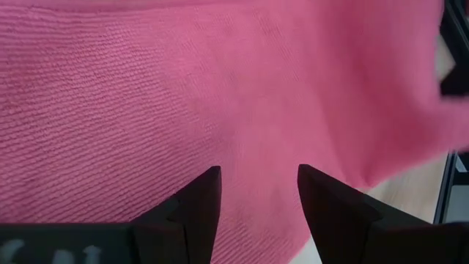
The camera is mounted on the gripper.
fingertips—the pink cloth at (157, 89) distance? About 6.2 cm
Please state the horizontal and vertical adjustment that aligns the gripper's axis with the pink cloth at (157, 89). 4.7 cm left, 3.7 cm up
